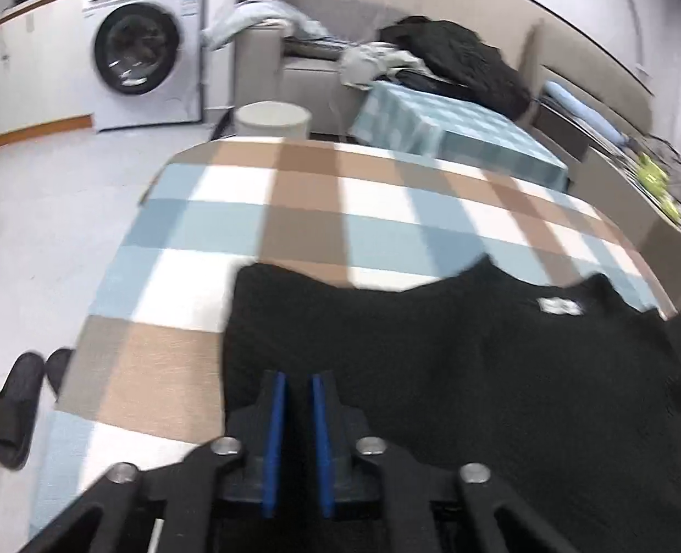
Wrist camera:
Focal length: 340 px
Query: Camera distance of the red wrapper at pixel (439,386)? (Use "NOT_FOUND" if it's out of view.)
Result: NOT_FOUND
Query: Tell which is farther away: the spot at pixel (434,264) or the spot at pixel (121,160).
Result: the spot at pixel (121,160)
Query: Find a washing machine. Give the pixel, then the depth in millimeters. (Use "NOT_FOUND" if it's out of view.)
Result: (143,52), 1164 mm
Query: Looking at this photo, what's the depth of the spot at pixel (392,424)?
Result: 152 mm
